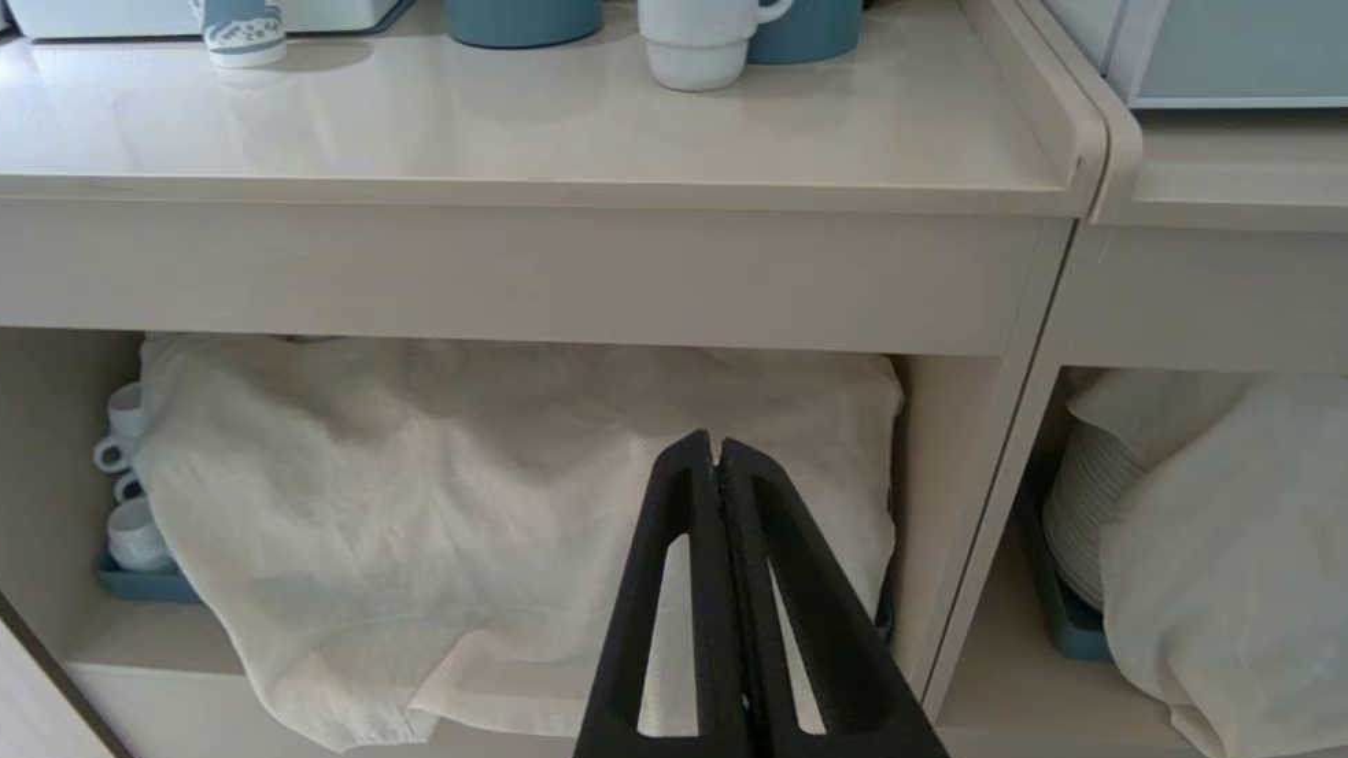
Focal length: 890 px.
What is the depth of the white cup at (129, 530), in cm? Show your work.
Real size ≈ 7.2 cm
Endpoints: (119, 506), (148, 571)
Apparent size = √((148 − 119)² + (571 − 506)²) = 71 px
Depth = focal length × real size / apparent size = 890 × 7.2 / 71 = 90.3 cm
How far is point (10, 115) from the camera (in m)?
0.571
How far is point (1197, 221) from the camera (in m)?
0.445
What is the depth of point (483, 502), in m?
0.779
